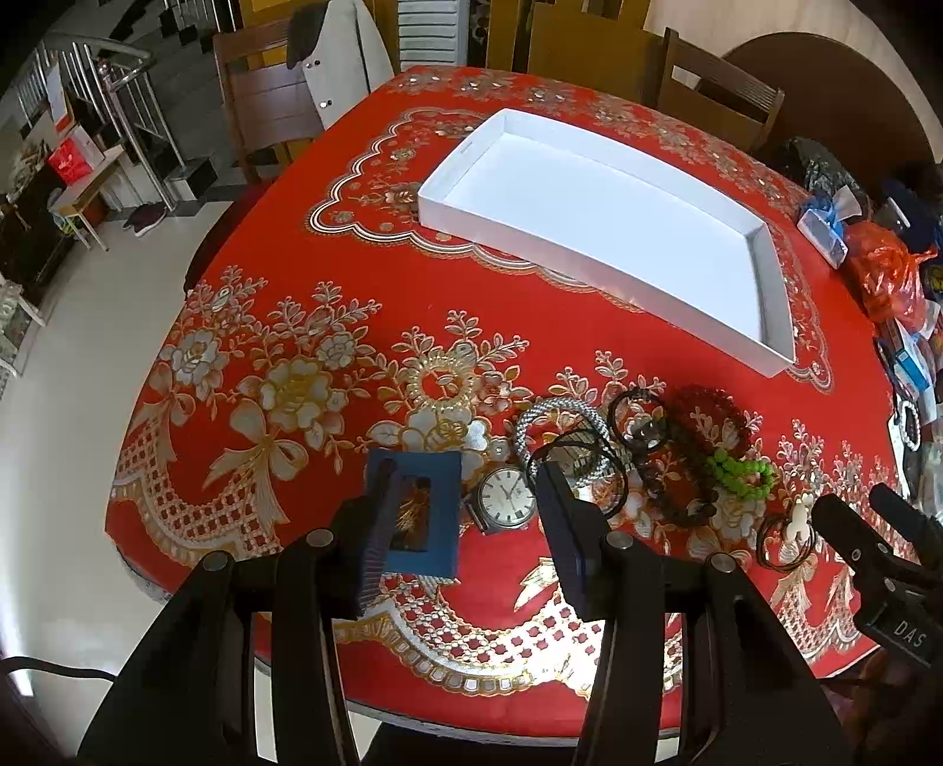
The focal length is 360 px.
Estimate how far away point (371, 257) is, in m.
0.262
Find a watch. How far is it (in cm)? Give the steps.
Pixel: (502, 501)
Opposite edges: (487, 473), (513, 529)
Size in pixels = √((513 − 487)² + (529 − 473)²) = 62 px
Real size ≈ 3.4 cm
Depth = focal length × real size ÷ size in pixels = 360 × 3.4 ÷ 62 = 19.7 cm
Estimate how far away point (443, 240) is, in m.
0.272
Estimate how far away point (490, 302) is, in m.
0.249
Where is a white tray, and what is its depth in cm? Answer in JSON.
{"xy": [564, 198], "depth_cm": 29.9}
